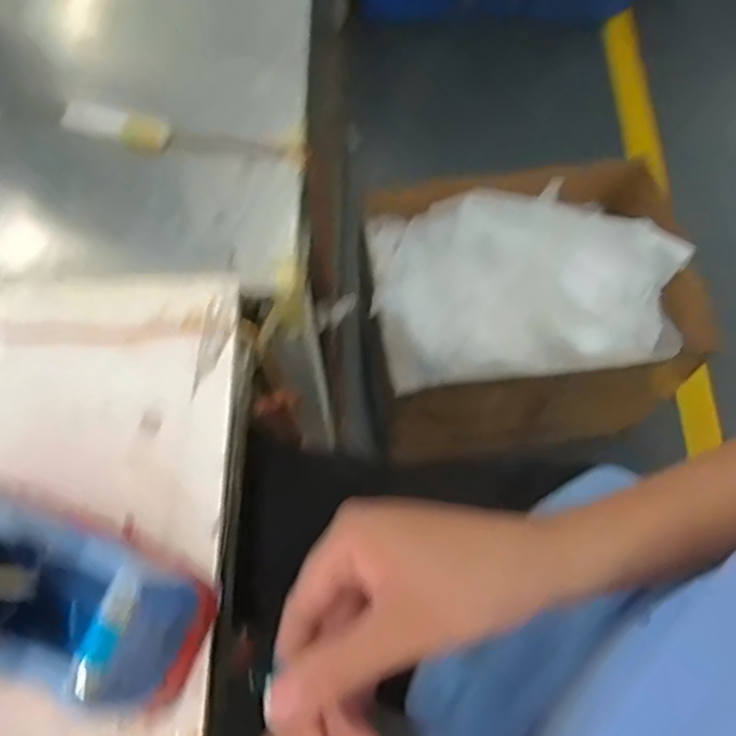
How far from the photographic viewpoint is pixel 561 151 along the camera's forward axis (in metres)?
1.485

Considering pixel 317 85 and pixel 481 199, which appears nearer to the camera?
pixel 481 199

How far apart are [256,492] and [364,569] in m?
0.262

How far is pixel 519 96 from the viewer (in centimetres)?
143.5

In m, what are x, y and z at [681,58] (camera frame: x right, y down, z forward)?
(0.812, -0.802, 1.728)

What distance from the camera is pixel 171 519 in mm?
395

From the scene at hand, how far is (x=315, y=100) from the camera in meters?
1.259

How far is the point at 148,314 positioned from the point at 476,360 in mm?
508

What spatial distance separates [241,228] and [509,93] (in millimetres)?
1155

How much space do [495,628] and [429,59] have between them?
1.370 m

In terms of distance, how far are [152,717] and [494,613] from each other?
192 mm

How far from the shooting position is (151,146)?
0.473m

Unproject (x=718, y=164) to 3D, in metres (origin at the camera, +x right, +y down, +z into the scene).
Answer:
(1.050, -0.611, 2.005)

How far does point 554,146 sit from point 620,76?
0.202 meters

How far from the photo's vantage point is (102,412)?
0.421 m

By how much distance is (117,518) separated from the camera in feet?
1.288

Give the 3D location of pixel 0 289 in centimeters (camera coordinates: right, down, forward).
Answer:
(-23.5, -5.0, 43.2)

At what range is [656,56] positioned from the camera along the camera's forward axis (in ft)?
5.841

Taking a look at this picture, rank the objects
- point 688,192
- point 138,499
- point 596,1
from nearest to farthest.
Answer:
point 138,499, point 596,1, point 688,192

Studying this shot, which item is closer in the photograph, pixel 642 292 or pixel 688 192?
pixel 642 292

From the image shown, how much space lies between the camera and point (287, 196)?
1.529ft

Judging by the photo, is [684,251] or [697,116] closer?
[684,251]

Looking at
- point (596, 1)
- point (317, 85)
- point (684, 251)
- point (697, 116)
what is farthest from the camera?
point (697, 116)
